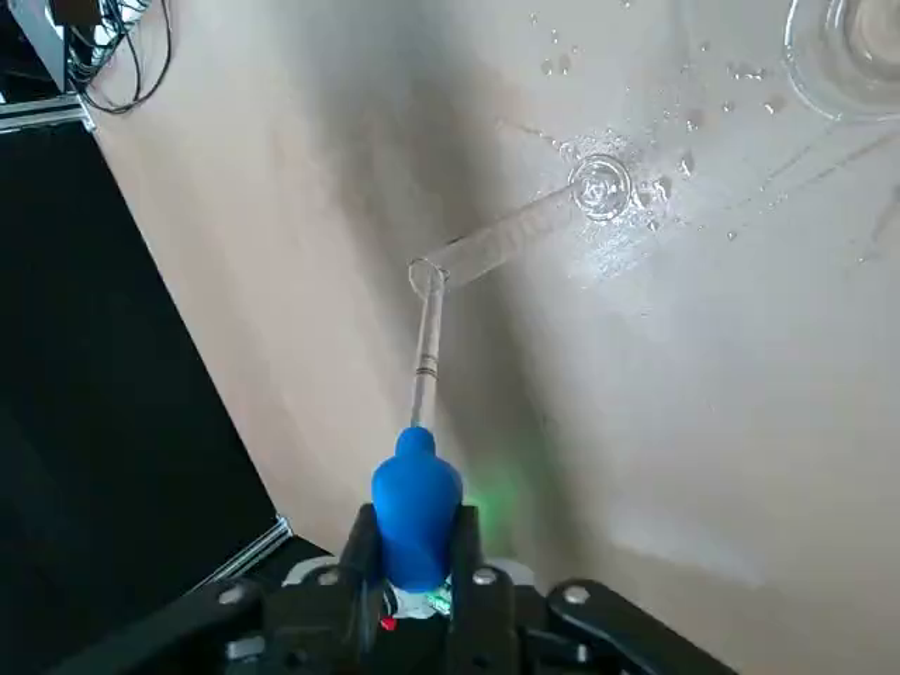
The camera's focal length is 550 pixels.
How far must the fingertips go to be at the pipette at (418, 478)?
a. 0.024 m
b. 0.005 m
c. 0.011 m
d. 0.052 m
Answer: a. 0.024 m
